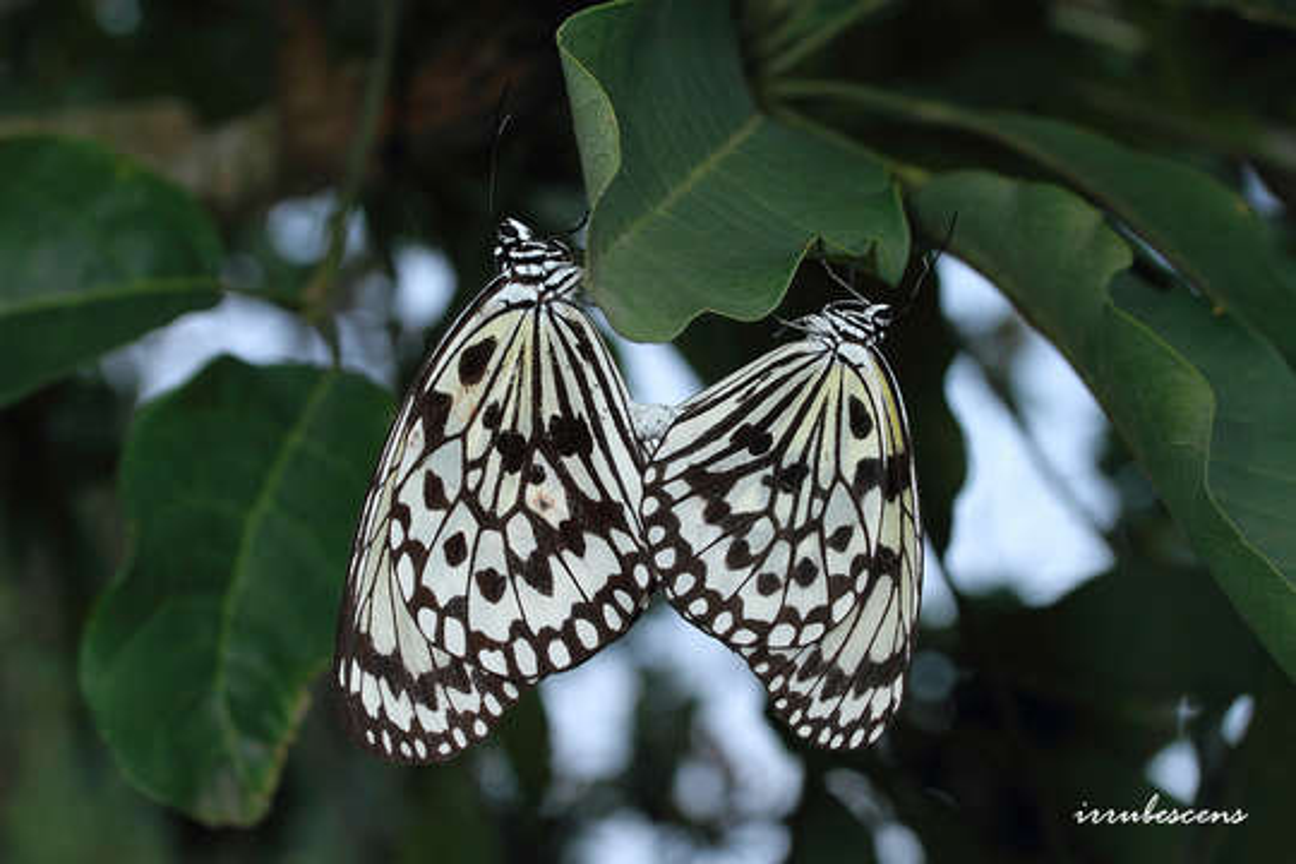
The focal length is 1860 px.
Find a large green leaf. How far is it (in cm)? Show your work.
Position in the image: (1153, 380)
Edges: (985, 174), (1292, 673)
Size in the image = sqrt((1292 - 985)^2 + (673 - 174)^2) = 586 px
Actual size ≈ 7.2 cm
Depth = focal length * actual size / size in the image = 1860 * 7.2 / 586 = 22.9 cm
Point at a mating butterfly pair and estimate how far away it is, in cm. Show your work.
Position in the image: (627, 519)
Edges: (354, 548), (915, 500)
Size in the image = sqrt((915 - 354)^2 + (548 - 500)^2) = 563 px
Actual size ≈ 7.8 cm
Depth = focal length * actual size / size in the image = 1860 * 7.8 / 563 = 25.8 cm
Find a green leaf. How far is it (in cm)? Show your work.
Position in the image: (226, 579)
Edges: (169, 800), (284, 368)
Size in the image = sqrt((284 - 169)^2 + (800 - 368)^2) = 447 px
Actual size ≈ 7.0 cm
Depth = focal length * actual size / size in the image = 1860 * 7.0 / 447 = 29.1 cm
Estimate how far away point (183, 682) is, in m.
0.290
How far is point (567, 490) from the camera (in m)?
0.258
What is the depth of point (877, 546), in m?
0.258
